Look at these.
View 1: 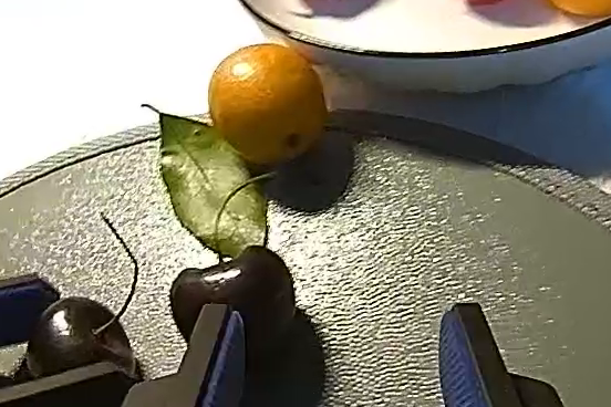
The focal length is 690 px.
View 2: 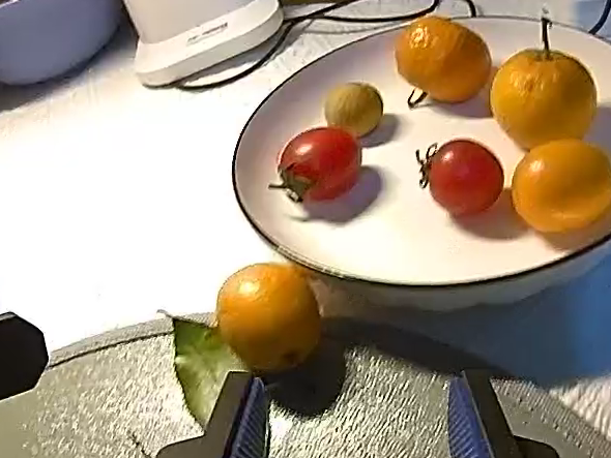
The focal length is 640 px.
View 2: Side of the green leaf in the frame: left.
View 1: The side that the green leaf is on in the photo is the left.
